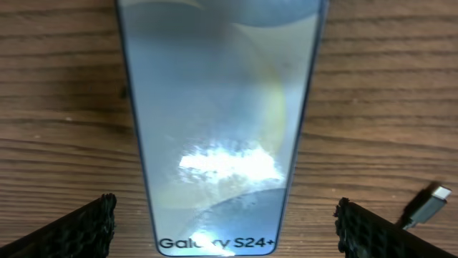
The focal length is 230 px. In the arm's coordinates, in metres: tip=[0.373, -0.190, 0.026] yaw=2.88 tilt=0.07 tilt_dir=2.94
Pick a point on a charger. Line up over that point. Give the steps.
Charger: pixel (429, 204)
Where the gripper would land: (224, 174)
Error right in the image ≈ 0.125 m
Error up in the image ≈ -0.029 m
Image right, in the arm's axes = (cos(yaw), sin(yaw)) = (cos(2.88), sin(2.88)) = (-0.966, 0.259)
Image up, in the arm's axes = (-sin(yaw), cos(yaw)) = (-0.259, -0.966)
Move = error right × image right + error up × image up = 0.125 × (-0.966, 0.259) + (-0.029) × (-0.259, -0.966) = (-0.113, 0.060) m
New position = tip + move = (0.373, -0.190) + (-0.113, 0.060) = (0.260, -0.130) m
Length of the move = √((-0.113)² + 0.060²) = 0.128 m
Lined up to begin with (within 0.02 m)? 0.128 ≥ 0.02, so no
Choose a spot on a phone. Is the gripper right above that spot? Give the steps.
Phone: pixel (222, 122)
Where the gripper would land: (224, 174)
Error right in the image ≈ 0.000 m
Error up in the image ≈ 0.029 m
Image right, in the arm's axes = (cos(yaw), sin(yaw)) = (cos(2.88), sin(2.88)) = (-0.966, 0.259)
Image up, in the arm's axes = (-sin(yaw), cos(yaw)) = (-0.259, -0.966)
Move = error right × image right + error up × image up = 0.000 × (-0.966, 0.259) + 0.029 × (-0.259, -0.966) = (-0.008, -0.028) m
New position = tip + move = (0.373, -0.190) + (-0.008, -0.028) = (0.365, -0.218) m
Length of the move = √((-0.008)² + (-0.028)²) = 0.029 m
Lined up (within 0.02 m)? 0.029 ≥ 0.02, so no
